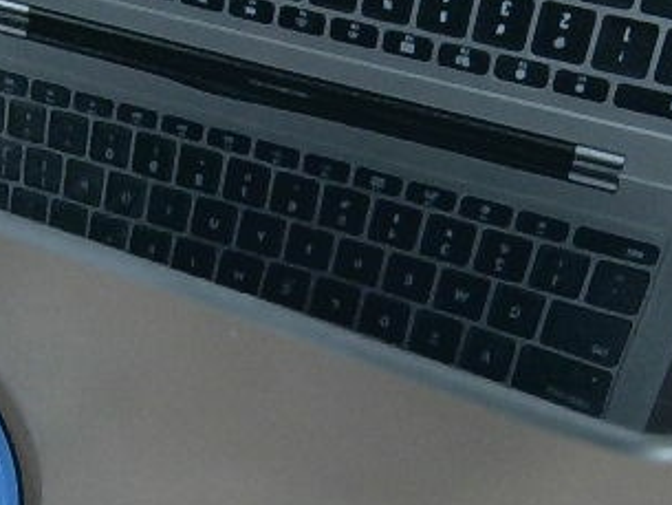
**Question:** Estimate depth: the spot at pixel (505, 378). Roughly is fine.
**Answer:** 13 cm or so.

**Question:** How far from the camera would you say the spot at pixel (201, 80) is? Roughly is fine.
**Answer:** About 36 cm from the camera.

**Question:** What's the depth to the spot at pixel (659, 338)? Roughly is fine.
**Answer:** Depth: 16 cm.

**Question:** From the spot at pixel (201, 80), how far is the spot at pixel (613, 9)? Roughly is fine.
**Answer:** I get 14 cm.

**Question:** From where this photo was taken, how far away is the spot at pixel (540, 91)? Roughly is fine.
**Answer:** 32 cm or so.

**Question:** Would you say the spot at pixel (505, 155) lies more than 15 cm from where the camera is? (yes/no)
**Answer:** Yes

